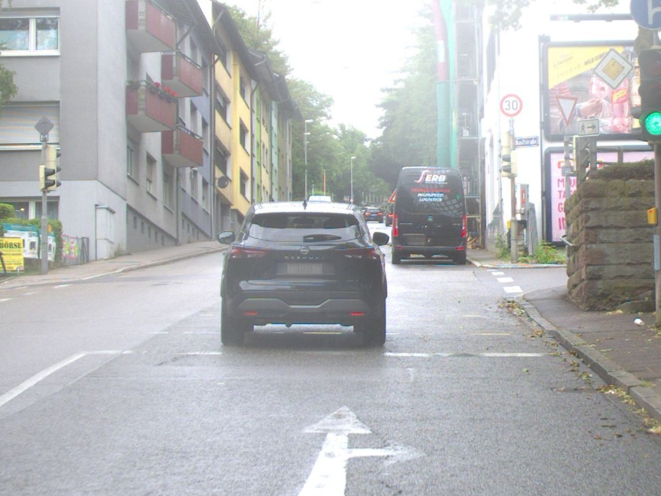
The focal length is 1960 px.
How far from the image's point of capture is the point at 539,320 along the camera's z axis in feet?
87.9

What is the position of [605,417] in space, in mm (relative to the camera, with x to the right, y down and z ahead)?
(2090, 1277, 14801)

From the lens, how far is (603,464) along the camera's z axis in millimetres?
11899

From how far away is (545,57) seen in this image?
56.3 meters

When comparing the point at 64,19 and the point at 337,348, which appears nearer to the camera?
the point at 337,348

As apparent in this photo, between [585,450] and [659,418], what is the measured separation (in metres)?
2.16

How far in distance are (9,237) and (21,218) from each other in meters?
2.21

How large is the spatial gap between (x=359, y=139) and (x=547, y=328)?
5391 millimetres

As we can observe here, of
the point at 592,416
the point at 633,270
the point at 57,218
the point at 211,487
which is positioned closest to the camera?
the point at 211,487

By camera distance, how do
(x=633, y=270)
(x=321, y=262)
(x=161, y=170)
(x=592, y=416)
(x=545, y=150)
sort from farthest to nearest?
(x=161, y=170), (x=545, y=150), (x=633, y=270), (x=321, y=262), (x=592, y=416)

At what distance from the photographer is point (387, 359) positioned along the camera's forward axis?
19795 millimetres

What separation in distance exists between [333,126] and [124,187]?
128ft

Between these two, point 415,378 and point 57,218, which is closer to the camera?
point 415,378

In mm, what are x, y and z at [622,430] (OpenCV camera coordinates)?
(2064, 1285, 13799)

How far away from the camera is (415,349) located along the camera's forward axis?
20730 millimetres

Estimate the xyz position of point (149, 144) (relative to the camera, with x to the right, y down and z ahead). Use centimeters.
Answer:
(-620, -352, 6734)

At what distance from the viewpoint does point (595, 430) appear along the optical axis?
13.8 meters

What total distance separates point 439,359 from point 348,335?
112 cm

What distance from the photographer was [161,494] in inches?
426

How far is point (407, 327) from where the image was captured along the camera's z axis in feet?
81.4

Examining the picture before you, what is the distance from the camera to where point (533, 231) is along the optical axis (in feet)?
173

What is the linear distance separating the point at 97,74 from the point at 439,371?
41.0 metres

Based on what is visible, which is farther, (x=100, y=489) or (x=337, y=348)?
(x=337, y=348)
